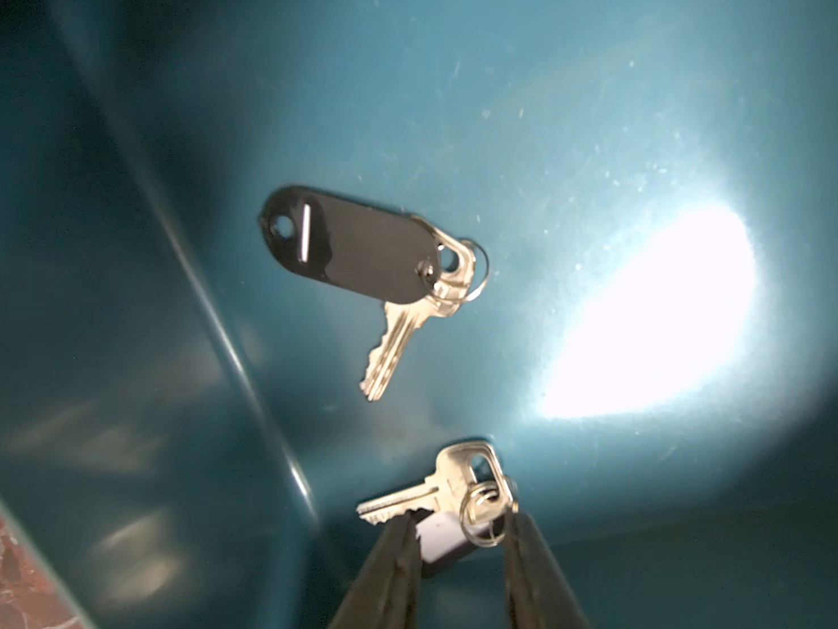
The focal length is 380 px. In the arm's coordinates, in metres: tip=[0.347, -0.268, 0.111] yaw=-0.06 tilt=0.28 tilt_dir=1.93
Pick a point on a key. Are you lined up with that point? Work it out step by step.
Key: at (445, 297)
Spot straight below the gripper: (469, 471)
Error right in the image ~ -0.006 m
Error up in the image ~ 0.053 m
Image right, in the arm's axes = (cos(yaw), sin(yaw)) = (cos(-0.06), sin(-0.06)) = (0.998, -0.060)
Image up, in the arm's axes = (-sin(yaw), cos(yaw)) = (0.060, 0.998)
Move = error right * image right + error up * image up = -0.006 * (0.998, -0.060) + 0.053 * (0.060, 0.998) = (-0.003, 0.053) m
New position = tip + move = (0.347, -0.268) + (-0.003, 0.053) = (0.344, -0.215) m
Length of the move = sqrt((-0.003)**2 + 0.053**2) = 0.053 m
Lined up (within 0.02 m)? 0.053 >= 0.02, so no
